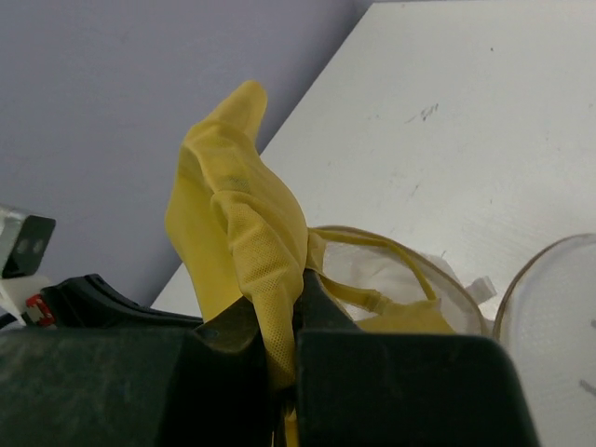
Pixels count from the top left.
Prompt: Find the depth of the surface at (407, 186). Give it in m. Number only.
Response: 0.410

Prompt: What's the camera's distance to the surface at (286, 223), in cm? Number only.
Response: 11.2

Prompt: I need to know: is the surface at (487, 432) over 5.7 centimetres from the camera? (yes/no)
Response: no

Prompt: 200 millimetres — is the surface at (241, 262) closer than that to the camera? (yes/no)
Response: yes

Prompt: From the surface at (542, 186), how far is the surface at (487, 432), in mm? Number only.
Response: 357

